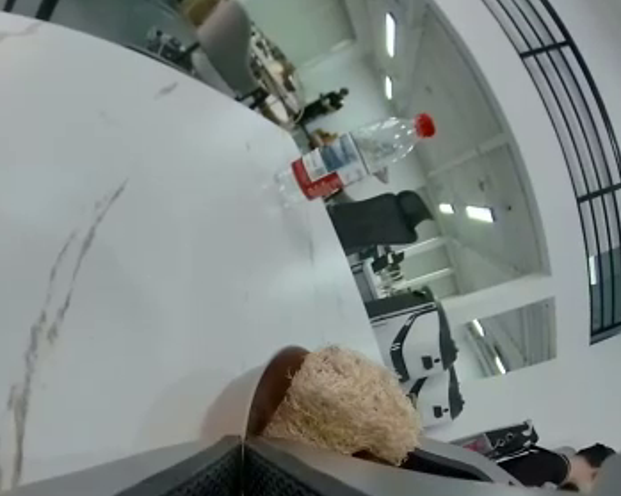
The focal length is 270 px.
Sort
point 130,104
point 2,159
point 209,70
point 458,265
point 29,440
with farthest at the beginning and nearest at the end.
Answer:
point 458,265 > point 209,70 > point 130,104 > point 2,159 > point 29,440

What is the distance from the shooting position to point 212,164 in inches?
9.97

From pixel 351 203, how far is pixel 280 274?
1.703 metres

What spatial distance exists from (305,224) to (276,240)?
5.77 inches

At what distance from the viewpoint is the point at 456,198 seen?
543.5 centimetres

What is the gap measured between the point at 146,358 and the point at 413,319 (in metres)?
2.300

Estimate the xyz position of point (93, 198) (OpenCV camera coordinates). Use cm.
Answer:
(-11.3, -3.3, 11.6)

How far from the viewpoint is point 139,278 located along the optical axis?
126 mm

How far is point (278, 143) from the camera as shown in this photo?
0.523 metres

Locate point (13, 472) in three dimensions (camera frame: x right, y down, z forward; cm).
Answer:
(-9.5, 7.1, 3.3)

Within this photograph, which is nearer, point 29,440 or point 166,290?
point 29,440

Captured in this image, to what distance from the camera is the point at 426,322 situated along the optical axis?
2.110 meters

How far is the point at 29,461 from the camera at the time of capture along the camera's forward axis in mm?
40

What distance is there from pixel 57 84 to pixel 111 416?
0.658 feet

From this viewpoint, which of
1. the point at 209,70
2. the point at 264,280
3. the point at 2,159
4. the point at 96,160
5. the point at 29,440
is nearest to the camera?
the point at 29,440

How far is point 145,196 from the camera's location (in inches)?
6.06

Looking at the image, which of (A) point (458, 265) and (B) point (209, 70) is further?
(A) point (458, 265)

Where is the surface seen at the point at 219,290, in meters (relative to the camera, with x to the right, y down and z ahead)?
(-0.066, 0.030, 0.189)

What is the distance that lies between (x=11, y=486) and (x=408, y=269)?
6699mm

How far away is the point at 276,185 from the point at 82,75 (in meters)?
0.282

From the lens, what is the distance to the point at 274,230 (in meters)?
0.333

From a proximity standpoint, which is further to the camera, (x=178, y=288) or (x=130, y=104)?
(x=130, y=104)

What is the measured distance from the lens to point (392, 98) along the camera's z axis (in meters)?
6.317
